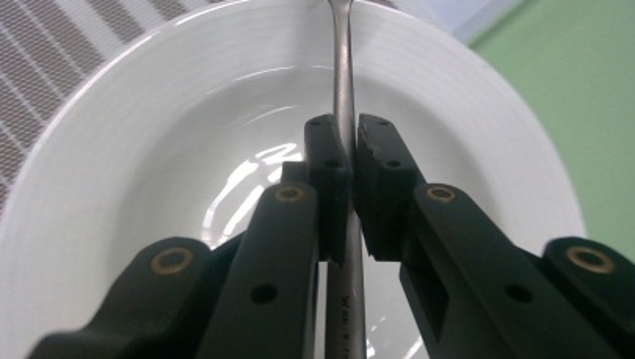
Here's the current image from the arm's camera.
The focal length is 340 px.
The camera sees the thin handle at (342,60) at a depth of 11.8 centimetres.
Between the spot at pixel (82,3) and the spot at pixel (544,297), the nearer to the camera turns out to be the spot at pixel (544,297).
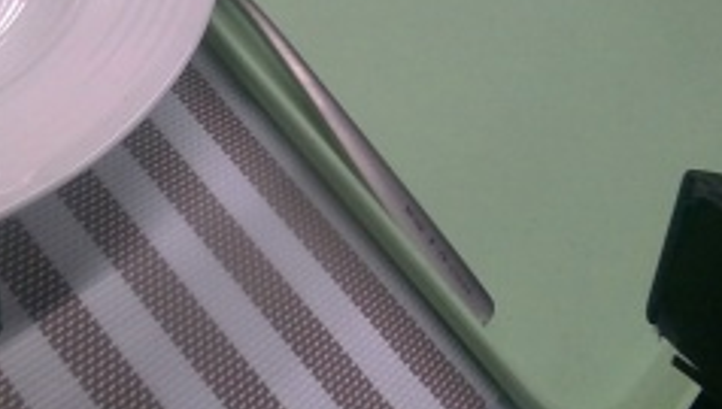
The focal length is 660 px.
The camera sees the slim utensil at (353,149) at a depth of 19.4 centimetres.
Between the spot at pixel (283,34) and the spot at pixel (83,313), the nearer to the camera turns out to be the spot at pixel (83,313).
